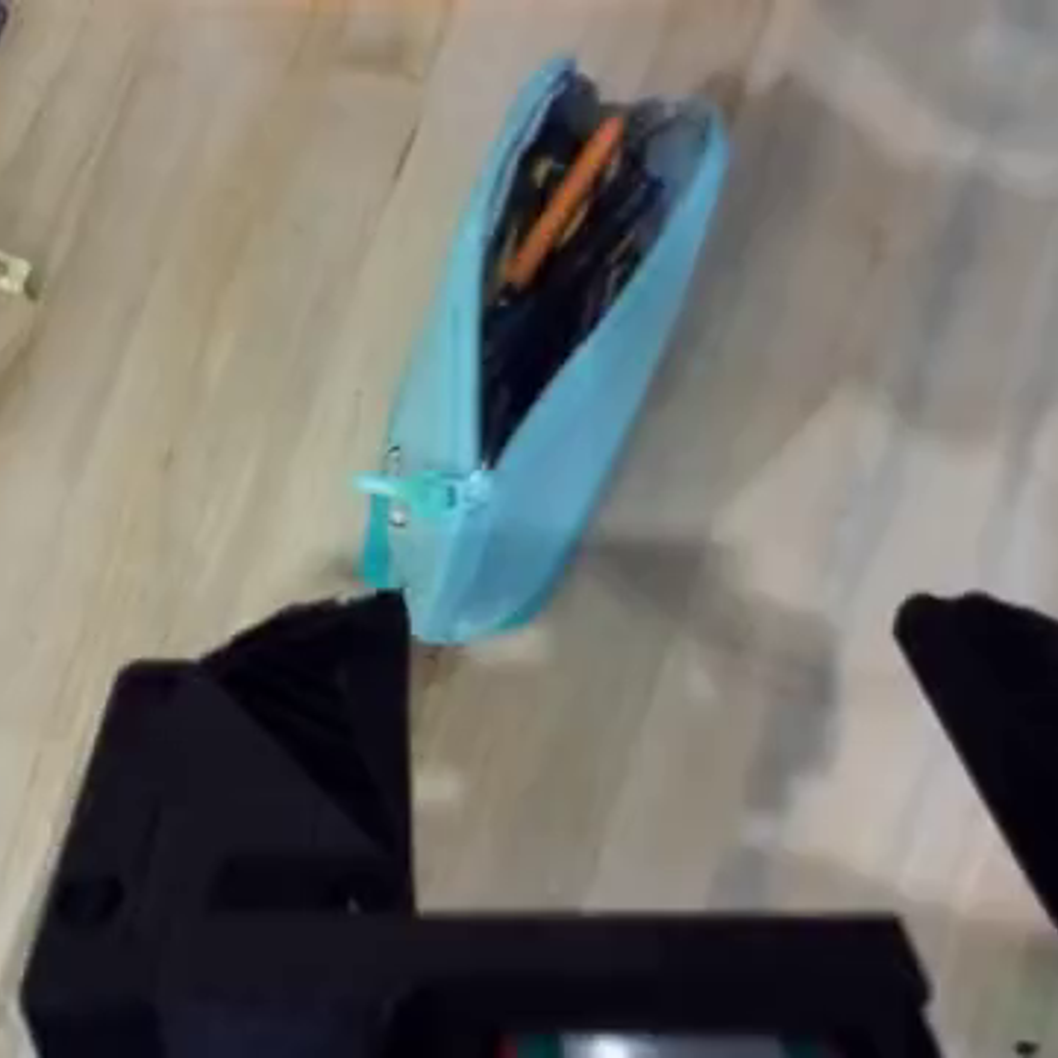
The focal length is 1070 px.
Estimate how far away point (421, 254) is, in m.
0.481
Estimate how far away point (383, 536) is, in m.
0.446
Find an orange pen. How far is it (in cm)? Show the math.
Location: (551, 224)
Opposite edges: (511, 285), (622, 116)
Size in pixels = √((622 - 511)² + (285 - 116)²) = 202 px
Real size ≈ 8.2 cm
Depth = focal length · real size / size in pixels = 1070 · 8.2 / 202 = 43.4 cm
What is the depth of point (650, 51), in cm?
47.9
